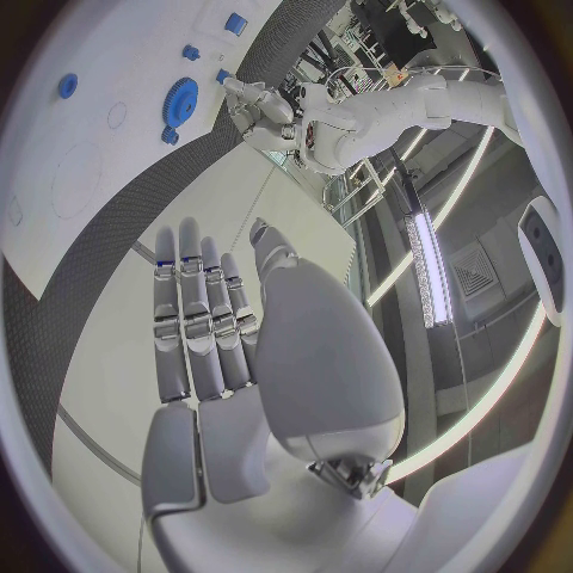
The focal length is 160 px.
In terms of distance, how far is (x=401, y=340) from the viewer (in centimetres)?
168.6

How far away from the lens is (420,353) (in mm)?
1420

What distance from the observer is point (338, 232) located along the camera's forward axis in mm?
1412

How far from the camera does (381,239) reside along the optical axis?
2.625m

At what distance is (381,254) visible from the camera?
8.270ft

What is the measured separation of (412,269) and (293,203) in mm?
1977

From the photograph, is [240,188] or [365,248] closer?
[240,188]

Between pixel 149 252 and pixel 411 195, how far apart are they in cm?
143.2

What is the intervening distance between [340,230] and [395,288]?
4.650 ft

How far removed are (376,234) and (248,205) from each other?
2.623 metres

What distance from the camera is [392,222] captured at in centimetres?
255.2

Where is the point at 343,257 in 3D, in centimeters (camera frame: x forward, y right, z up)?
(146.0, 58.6, 22.0)

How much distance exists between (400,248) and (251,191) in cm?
250.3

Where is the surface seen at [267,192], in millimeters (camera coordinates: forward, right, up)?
(1207, -107, 597)

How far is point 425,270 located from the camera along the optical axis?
461 mm

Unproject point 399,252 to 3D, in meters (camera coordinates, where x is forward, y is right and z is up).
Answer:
(2.266, 1.977, 0.453)

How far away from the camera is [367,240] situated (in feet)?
9.368

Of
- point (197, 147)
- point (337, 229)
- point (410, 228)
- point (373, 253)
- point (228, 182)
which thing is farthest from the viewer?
point (373, 253)

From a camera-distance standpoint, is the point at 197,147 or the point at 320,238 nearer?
the point at 197,147

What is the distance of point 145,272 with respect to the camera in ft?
2.625

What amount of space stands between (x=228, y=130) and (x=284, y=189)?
3.067 ft

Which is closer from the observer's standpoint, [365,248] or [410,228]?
[410,228]

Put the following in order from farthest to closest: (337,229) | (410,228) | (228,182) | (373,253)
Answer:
(373,253) > (337,229) > (228,182) > (410,228)
